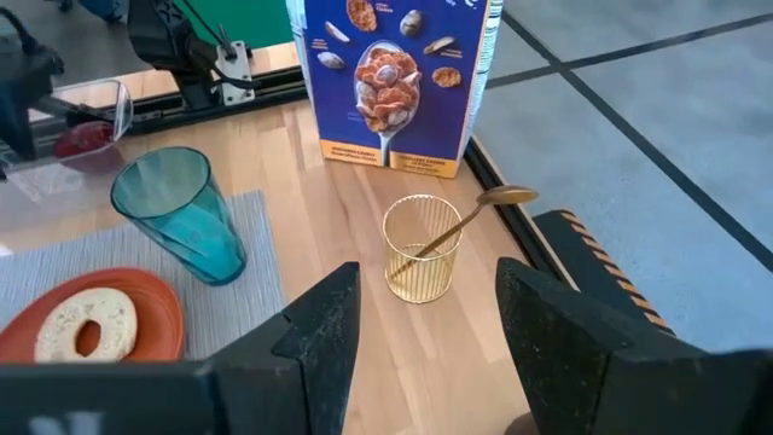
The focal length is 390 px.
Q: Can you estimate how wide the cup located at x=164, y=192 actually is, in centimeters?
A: 8.2cm
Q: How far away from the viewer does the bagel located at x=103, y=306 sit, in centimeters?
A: 42.1cm
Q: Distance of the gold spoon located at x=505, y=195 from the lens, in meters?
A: 0.338m
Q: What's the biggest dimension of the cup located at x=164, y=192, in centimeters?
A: 15.0cm
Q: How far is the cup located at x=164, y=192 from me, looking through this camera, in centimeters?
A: 37.7cm
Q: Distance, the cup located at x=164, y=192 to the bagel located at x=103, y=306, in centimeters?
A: 15.8cm
